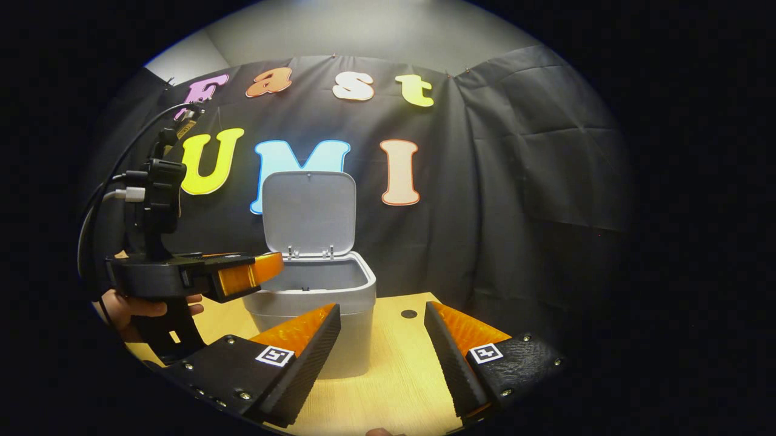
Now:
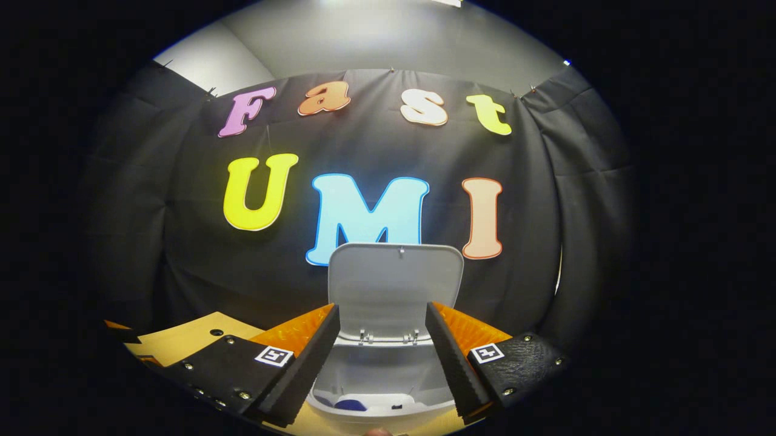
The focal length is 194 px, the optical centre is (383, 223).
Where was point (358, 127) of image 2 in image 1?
[296, 104]
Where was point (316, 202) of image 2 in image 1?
[257, 164]
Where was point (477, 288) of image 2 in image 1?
[399, 231]
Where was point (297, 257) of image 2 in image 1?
[243, 209]
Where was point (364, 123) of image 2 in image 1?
[300, 100]
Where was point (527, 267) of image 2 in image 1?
[447, 216]
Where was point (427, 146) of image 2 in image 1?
[351, 117]
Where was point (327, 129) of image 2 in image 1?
[269, 107]
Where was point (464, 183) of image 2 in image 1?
[382, 143]
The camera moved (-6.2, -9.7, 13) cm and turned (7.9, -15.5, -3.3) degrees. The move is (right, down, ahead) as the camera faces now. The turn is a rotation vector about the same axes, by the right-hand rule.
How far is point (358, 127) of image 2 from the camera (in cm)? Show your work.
Same point in image 1: (296, 104)
Lens distortion: too large to triangulate
Depth ~ 58.3 cm
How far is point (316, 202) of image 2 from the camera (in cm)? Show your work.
Same point in image 1: (257, 164)
Lens distortion: too large to triangulate
Depth ~ 54.6 cm
